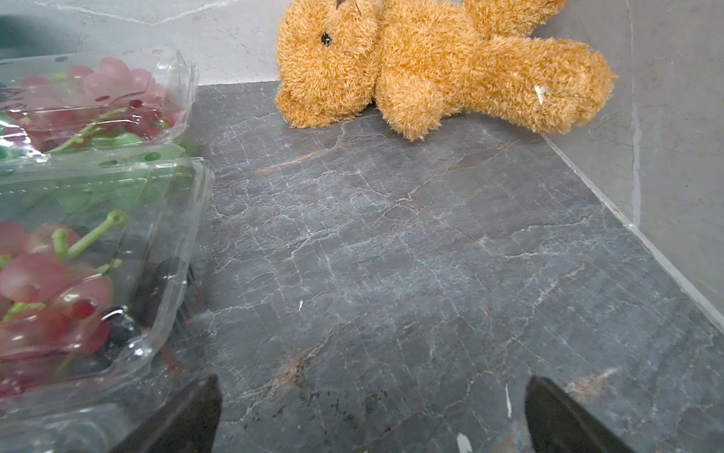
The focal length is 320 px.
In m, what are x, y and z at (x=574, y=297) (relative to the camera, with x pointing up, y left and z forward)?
(-0.045, -0.145, 0.211)

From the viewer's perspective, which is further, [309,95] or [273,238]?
[309,95]

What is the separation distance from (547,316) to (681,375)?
2.98 inches

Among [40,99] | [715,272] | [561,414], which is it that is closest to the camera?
[561,414]

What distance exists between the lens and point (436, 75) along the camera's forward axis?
0.902ft

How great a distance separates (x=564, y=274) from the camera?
0.222m

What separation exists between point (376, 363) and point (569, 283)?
14.7 cm

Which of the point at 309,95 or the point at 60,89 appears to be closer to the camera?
the point at 60,89

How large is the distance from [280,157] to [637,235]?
311 millimetres

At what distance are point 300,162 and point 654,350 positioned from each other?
0.287 metres

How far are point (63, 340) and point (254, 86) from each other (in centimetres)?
32.7

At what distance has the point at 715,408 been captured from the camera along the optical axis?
17.0 centimetres

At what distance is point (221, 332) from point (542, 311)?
201mm

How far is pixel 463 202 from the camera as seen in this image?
265 millimetres

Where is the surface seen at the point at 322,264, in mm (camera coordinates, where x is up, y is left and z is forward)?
(-24, 27, 225)

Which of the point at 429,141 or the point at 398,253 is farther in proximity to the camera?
the point at 429,141

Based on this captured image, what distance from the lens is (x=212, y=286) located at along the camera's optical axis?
0.698ft

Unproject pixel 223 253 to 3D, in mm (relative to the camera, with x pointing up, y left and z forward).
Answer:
(-17, 97, 229)

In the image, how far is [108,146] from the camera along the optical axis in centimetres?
20.7

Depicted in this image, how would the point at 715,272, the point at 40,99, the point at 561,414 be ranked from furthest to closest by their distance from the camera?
the point at 715,272 → the point at 40,99 → the point at 561,414

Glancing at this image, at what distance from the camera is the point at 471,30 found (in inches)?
10.83

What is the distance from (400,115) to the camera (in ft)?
0.920

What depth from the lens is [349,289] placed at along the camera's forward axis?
0.213 meters
